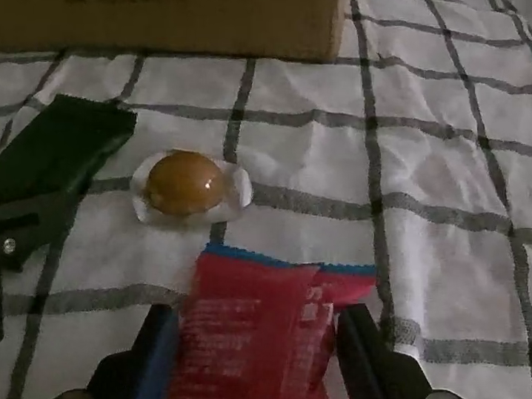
1. Give the depth of the small round snack relative to the camera.
about 16.0 centimeters
2. Estimate the small round snack's real width, not how big it looks in the image.
about 2.9 centimeters
